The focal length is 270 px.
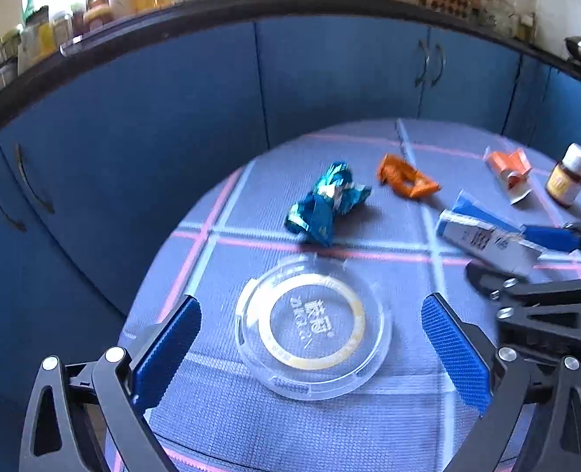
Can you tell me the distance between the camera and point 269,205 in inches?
8.53

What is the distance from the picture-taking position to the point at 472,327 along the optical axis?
0.247ft

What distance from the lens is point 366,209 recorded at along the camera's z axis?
0.206 metres

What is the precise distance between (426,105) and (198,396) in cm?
65.8

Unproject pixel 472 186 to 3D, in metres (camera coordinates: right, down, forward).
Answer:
(0.178, -0.047, 0.218)

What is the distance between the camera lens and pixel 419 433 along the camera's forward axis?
96 mm

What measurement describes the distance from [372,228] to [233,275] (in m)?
0.104

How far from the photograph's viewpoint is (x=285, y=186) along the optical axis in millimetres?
232

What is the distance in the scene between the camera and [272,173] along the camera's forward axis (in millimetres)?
246

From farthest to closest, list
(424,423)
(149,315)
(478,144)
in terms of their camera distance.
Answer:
(478,144) → (149,315) → (424,423)

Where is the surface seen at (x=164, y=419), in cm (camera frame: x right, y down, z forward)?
(-7.0, 10.0, 10.9)

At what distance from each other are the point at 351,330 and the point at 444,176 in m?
0.184

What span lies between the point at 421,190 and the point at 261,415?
0.652 feet

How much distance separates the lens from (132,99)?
24.8 cm

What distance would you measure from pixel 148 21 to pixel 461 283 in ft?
1.280

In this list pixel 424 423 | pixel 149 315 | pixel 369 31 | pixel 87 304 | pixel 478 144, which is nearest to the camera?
pixel 424 423

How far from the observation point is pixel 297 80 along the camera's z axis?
1.125 feet

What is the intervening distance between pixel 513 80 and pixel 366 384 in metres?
1.217

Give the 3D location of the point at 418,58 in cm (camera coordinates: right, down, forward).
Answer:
(25.0, -35.5, 40.8)

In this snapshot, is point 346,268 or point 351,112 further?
point 351,112

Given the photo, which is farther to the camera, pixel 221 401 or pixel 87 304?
pixel 87 304

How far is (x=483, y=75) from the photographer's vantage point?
0.544 m

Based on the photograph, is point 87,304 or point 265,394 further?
point 87,304
